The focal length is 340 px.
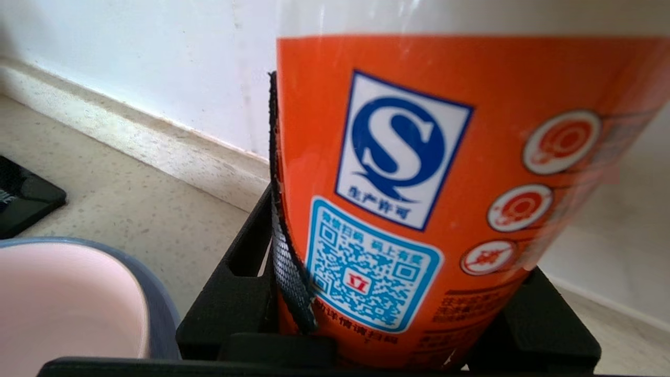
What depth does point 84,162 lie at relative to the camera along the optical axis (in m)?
0.31

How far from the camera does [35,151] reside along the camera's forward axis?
31.3 centimetres

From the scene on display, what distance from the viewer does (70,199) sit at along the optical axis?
268 mm

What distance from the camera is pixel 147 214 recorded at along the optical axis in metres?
0.27

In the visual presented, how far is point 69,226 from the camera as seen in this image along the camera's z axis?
0.25 metres

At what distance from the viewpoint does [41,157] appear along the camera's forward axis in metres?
0.31

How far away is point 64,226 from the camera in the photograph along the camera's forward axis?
248 mm
